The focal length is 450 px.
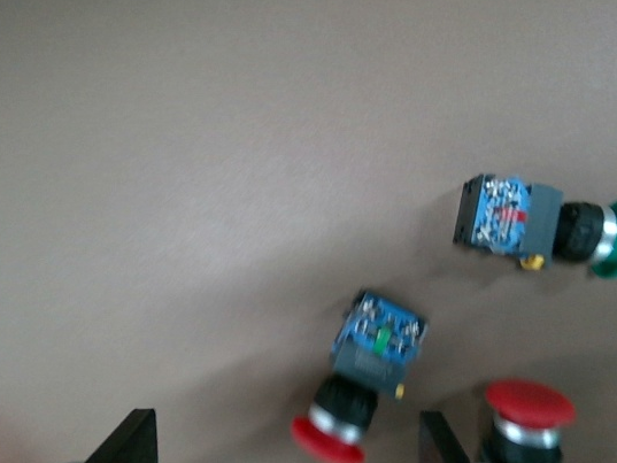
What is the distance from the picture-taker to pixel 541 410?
0.203 meters

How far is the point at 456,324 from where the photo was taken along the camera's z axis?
22.9 cm

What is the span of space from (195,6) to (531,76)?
0.579ft

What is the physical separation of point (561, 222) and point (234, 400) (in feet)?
0.599

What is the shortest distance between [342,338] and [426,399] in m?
0.064

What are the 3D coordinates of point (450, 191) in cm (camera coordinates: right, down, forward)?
(7.4, -2.1, 23.0)

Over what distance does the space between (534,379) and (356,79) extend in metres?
0.183

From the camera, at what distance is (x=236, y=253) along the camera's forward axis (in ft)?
0.755

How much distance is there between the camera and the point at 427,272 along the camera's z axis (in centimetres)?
22.9

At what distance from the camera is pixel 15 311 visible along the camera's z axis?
0.230 meters

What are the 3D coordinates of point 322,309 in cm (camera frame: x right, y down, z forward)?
(0.7, 4.1, 22.9)

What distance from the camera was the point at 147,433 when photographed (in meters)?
0.141

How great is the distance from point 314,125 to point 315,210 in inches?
1.72

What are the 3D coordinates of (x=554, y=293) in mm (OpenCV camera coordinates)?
(130, 33, 230)

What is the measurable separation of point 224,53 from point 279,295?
12.8 centimetres

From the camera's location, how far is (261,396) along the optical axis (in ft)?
0.749

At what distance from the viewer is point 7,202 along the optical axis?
0.231m

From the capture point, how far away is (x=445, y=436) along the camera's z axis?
12.6 centimetres
